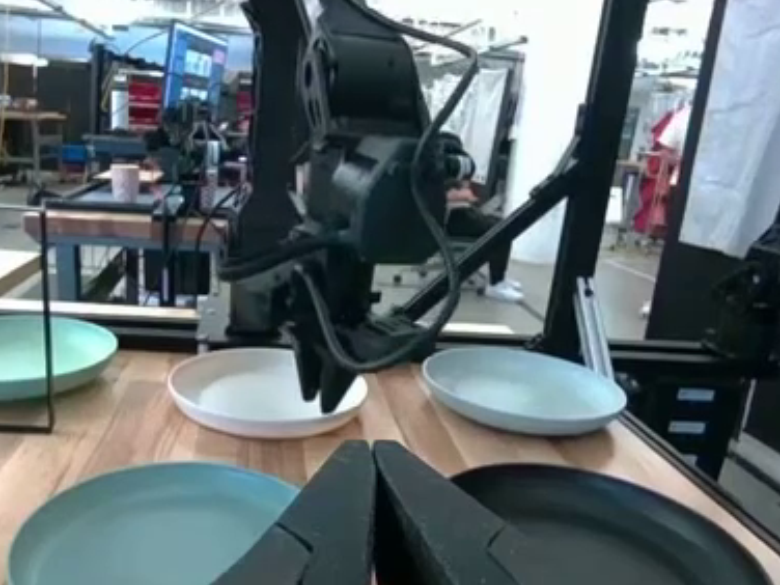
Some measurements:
**Question:** Which image half, right or left, should the arm drop a lid in so it is on the other side from the part of the pale blue-green plate at (137, 536)?
**Answer:** right

**Question:** Pushing the pale blue-green plate at (137, 536) rightward: does that bring it nearer the image centre?
**Answer:** yes

